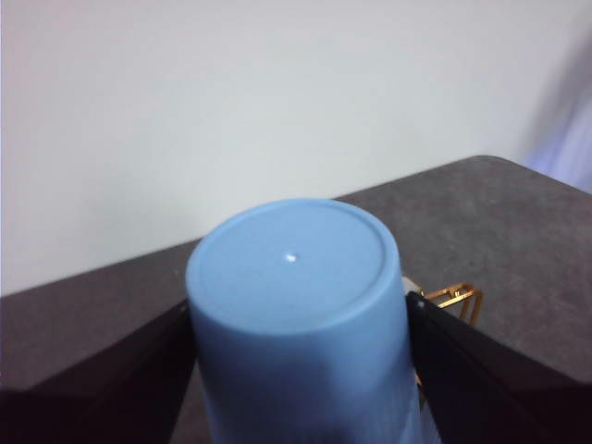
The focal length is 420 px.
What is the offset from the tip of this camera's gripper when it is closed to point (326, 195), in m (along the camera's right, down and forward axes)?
(0.048, -0.081, 0.697)

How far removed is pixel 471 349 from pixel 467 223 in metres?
0.716

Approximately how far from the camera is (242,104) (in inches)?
25.72

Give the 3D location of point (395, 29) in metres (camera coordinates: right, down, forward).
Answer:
(0.159, -0.333, 0.725)

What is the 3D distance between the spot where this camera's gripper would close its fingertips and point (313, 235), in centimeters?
3.2

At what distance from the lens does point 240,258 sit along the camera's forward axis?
107 mm

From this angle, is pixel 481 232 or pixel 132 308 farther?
pixel 481 232

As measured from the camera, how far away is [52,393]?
0.072m

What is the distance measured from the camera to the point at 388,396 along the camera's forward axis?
0.104 meters

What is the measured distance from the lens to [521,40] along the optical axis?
89.0 cm

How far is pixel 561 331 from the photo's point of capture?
1.775ft

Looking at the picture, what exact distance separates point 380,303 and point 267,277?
2.7cm

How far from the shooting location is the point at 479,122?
3.124 feet

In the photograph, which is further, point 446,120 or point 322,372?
point 446,120

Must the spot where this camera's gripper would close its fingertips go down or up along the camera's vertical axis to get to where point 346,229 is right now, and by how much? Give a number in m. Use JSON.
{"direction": "up", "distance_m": 0.025}

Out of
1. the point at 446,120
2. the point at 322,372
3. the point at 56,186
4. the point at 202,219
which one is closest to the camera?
the point at 322,372

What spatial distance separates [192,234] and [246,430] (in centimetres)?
64.1

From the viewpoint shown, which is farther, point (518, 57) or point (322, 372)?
point (518, 57)

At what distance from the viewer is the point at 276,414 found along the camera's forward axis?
0.096 m

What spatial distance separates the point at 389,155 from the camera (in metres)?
0.862

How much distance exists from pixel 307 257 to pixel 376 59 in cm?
70.7

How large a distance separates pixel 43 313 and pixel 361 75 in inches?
24.25

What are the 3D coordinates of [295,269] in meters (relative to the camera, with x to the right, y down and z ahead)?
(-0.002, 0.011, 0.102)

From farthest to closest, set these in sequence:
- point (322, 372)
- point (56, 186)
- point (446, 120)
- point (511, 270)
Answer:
point (446, 120) → point (511, 270) → point (56, 186) → point (322, 372)

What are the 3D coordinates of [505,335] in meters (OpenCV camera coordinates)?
(0.257, 0.143, 0.536)

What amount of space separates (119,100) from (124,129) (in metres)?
0.041

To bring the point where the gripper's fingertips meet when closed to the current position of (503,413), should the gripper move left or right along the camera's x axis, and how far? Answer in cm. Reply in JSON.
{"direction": "right", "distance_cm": 3.9}
